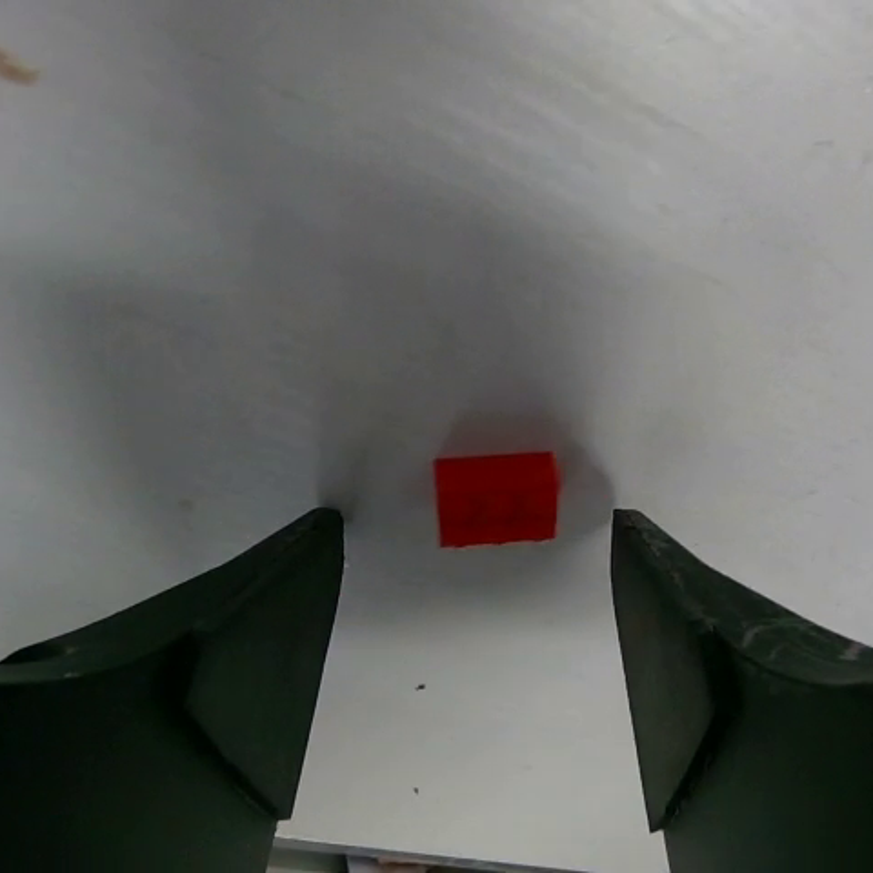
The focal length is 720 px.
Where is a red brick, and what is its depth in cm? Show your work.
Position in the image: (495, 499)
Edges: (435, 503), (558, 495)
Size in the image = sqrt((558 - 435)**2 + (503 - 495)**2) = 123 px
True size ~ 2.4 cm
Depth = focal length * true size / size in the image = 720 * 2.4 / 123 = 14.0 cm
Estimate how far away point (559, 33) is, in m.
0.10
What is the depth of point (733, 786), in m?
0.07
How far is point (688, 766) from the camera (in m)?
0.08
